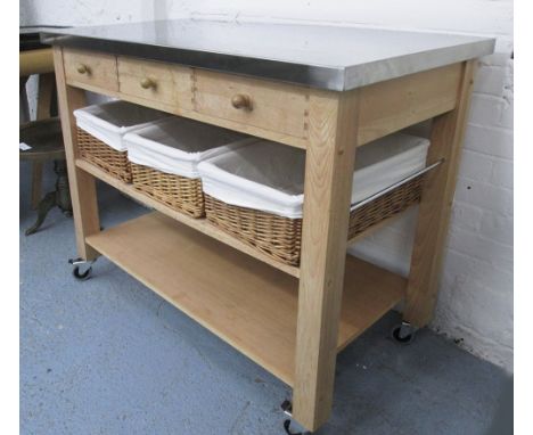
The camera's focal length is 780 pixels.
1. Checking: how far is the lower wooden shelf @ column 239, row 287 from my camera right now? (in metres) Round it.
2.42 m
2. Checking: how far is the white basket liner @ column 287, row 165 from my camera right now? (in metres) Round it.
2.24 m
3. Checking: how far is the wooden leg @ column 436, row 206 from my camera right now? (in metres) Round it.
2.23 m
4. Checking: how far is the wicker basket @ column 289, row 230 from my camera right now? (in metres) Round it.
1.90 m
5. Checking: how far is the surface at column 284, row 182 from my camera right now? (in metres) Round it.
2.18 m
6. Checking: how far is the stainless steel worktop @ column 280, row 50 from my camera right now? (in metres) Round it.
1.87 m
